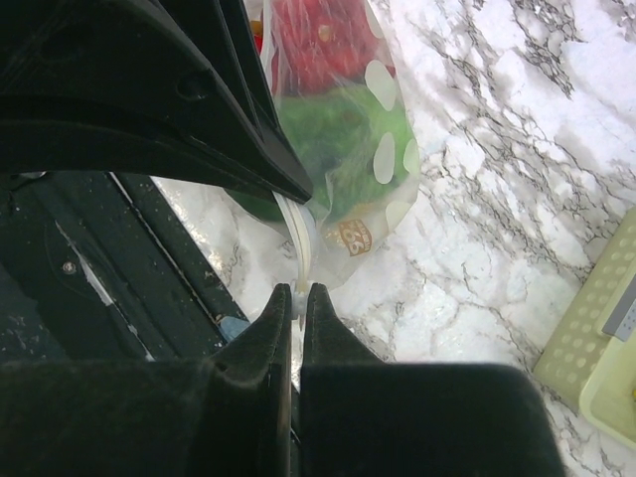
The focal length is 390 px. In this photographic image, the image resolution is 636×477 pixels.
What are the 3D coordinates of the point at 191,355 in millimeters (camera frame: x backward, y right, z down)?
(-364, -121, 107)

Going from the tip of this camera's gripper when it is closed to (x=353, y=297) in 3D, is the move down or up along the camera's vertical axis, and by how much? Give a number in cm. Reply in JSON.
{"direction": "down", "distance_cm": 3.4}

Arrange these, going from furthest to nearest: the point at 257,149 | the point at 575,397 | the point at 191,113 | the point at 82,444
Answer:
the point at 575,397
the point at 257,149
the point at 191,113
the point at 82,444

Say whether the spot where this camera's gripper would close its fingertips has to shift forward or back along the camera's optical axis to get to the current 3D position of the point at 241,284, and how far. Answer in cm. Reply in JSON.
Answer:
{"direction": "forward", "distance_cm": 21.5}

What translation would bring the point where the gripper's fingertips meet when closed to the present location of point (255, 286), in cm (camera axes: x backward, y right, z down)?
(-21.5, -5.4, 2.3)

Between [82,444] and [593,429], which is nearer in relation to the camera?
[82,444]

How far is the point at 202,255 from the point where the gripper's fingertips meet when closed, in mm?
243

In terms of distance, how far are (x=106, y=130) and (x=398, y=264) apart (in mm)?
313

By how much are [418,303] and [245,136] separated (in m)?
0.30

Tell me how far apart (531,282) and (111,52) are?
39.6cm

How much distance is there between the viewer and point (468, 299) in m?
0.37

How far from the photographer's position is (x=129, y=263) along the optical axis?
0.36 m

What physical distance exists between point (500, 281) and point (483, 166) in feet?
0.37

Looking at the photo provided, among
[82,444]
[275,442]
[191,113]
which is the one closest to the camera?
[82,444]

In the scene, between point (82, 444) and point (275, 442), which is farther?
point (275, 442)

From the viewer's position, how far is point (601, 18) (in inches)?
14.82

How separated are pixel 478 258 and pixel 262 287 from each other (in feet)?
0.68

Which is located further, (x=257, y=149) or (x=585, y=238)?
(x=585, y=238)

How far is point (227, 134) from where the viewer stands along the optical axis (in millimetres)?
107

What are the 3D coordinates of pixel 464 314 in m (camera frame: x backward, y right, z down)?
(-0.371, 0.137, 0.070)

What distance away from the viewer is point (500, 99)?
0.37m

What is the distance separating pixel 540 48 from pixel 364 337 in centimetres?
32.7

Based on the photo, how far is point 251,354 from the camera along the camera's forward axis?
8.2cm

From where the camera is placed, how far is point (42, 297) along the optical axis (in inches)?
13.98

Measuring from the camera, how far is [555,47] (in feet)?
1.23

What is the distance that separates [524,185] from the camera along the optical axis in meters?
0.37

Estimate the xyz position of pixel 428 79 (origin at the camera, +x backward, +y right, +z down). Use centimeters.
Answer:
(-37.0, 10.3, -15.3)
